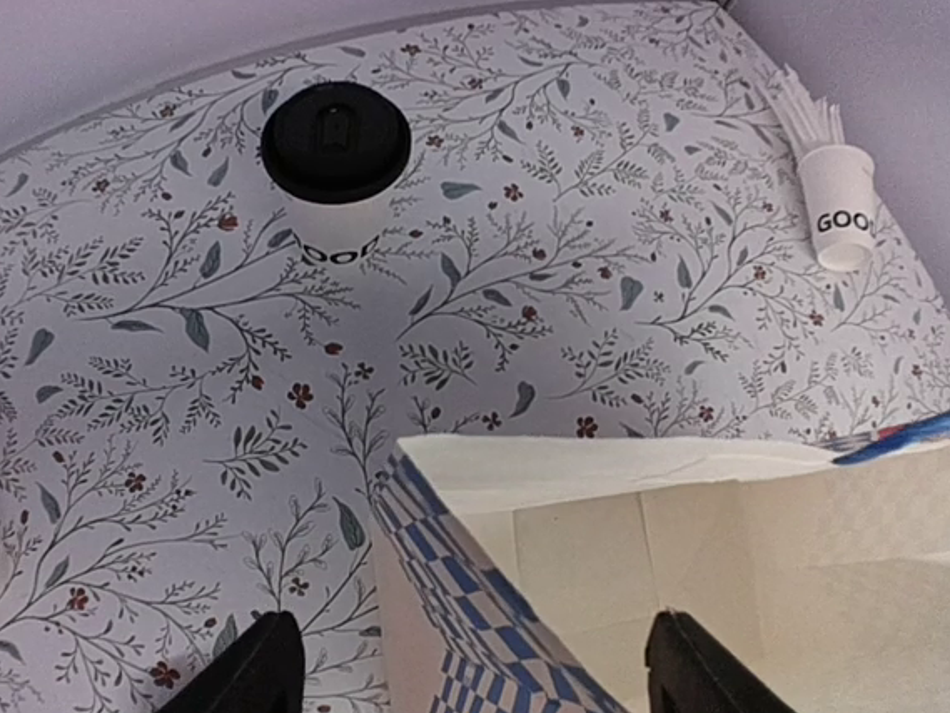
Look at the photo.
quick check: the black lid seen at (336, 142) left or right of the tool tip left
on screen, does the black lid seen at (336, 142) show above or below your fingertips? above
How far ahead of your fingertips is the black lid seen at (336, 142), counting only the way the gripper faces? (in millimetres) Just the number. 257
